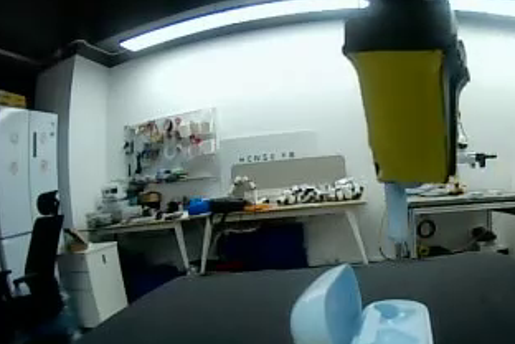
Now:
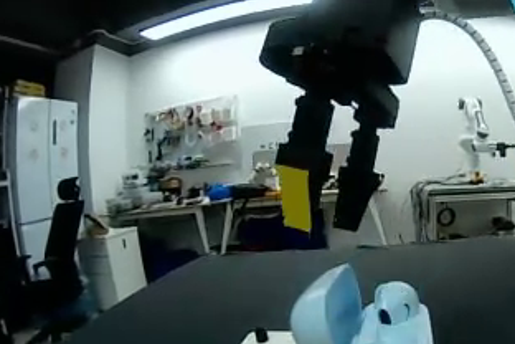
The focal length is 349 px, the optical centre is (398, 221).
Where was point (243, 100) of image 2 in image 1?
[221, 112]
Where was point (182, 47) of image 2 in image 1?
[162, 58]
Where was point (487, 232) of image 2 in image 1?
[468, 243]
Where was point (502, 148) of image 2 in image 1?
[481, 158]
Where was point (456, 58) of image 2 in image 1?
hidden
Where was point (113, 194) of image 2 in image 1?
[92, 208]
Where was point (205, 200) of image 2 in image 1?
[184, 215]
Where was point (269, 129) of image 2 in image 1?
[248, 142]
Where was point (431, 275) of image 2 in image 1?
[412, 296]
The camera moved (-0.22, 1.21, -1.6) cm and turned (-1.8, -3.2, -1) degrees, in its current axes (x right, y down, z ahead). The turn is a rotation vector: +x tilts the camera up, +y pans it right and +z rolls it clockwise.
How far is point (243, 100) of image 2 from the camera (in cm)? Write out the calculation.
Same point in image 1: (221, 112)
Lens distortion: too large to triangulate
Estimated depth ≈ 292.7 cm
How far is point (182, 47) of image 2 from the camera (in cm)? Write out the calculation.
Same point in image 1: (162, 58)
Lens distortion: too large to triangulate
Estimated depth ≈ 282.7 cm
